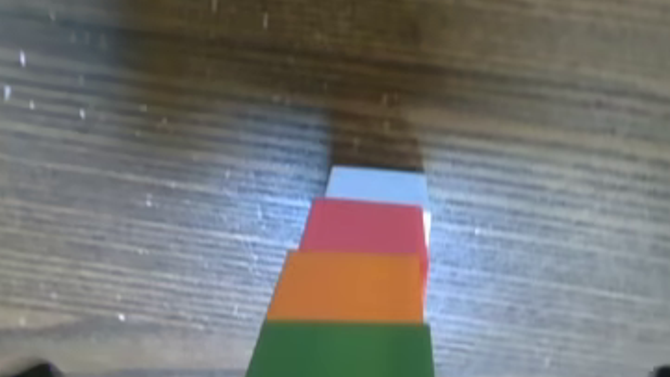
point-to-point distance point (515, 0)–point (368, 194) (m) = 0.059
point (364, 264) range from camera (m) = 0.111
point (77, 223) depth (from camera) (m) = 0.180
